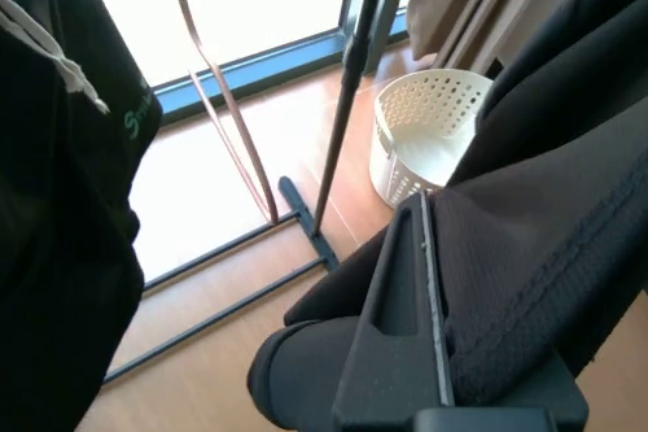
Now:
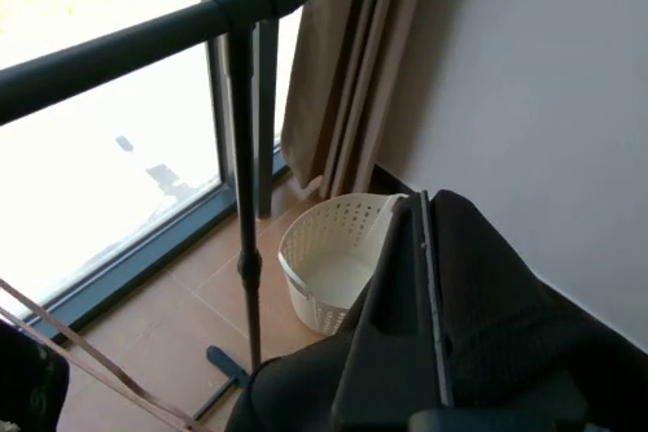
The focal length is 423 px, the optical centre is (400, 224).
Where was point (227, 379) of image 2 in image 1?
[289, 211]
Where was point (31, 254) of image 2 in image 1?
[153, 32]
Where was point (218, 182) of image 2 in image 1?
[335, 25]
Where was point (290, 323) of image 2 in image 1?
[363, 184]
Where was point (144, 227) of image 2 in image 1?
[255, 45]
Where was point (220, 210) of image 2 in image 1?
[328, 54]
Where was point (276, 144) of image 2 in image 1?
[403, 3]
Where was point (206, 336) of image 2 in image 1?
[283, 167]
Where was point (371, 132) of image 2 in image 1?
[508, 13]
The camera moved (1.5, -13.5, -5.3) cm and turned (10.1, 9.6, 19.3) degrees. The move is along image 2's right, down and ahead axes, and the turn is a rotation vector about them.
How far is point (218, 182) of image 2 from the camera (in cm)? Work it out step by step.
Same point in image 1: (335, 25)
Lens distortion: small
Without the rotation = (335, 25) rotated by (-10.1, -9.6, -19.3) degrees = (217, 144)
Shift in y = 144 - 182 = -38 px
Pixels from centre = 144 - 224 = -80 px
Depth = (focal length · move down - pixels from centre · move ahead) / shift = (423 · (-13.5) - (-80) · (-5.3)) / (-38) = (-5710.5 - 424) / (-38) = -6134.5 / (-38) = 161.4 cm
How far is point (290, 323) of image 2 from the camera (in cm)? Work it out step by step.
Same point in image 1: (363, 184)
Lens distortion: small
Without the rotation = (363, 184) rotated by (-10.1, -9.6, -19.3) degrees = (292, 285)
Shift in y = 285 - 323 = -38 px
Pixels from centre = 285 - 224 = 61 px
Depth = (focal length · move down - pixels from centre · move ahead) / shift = (423 · (-13.5) - 61 · (-5.3)) / (-38) = (-5710.5 - (-323.3)) / (-38) = -5387.2 / (-38) = 141.8 cm
